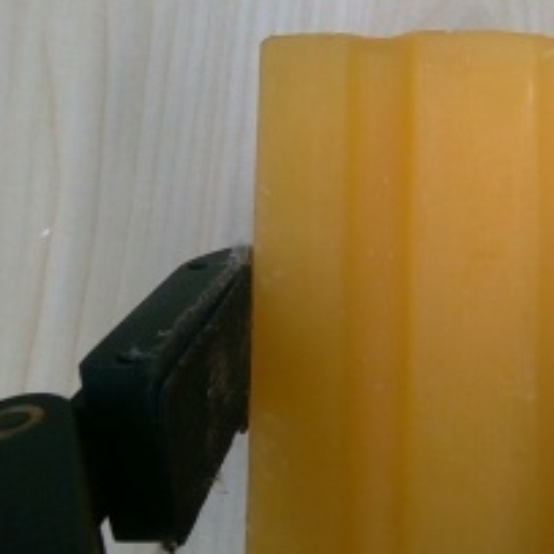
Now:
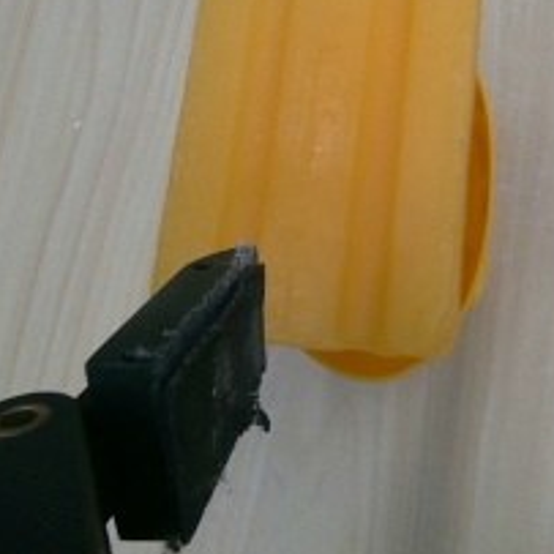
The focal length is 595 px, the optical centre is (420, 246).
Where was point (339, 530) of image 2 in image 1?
out of view
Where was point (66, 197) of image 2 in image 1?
[44, 332]
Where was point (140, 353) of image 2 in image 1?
on the gripper
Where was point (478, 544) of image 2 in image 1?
out of view
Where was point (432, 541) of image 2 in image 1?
out of view
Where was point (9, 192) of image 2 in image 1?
out of view
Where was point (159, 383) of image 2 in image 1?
on the gripper
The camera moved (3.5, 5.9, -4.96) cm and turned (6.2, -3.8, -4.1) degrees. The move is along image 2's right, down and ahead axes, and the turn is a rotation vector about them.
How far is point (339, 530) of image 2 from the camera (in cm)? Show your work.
In image 1: out of view, so can't triangulate
Depth ≈ 20.3 cm
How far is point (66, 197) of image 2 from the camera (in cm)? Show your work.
In image 1: (44, 332)
Lens distortion: small
Corrected for the turn = (44, 332) rotated by (-6.2, 3.8, 4.1) degrees = (83, 369)
Shift in y = 369 - 197 = 172 px
Pixels from centre = 369 - 246 = 123 px
Depth = (focal length · move down - pixels from centre · move ahead) / shift = (595 · 5.9 - 123 · (-4.96)) / 172 = (3510.5 - (-610.08)) / 172 = 4120.58 / 172 = 24.0 cm
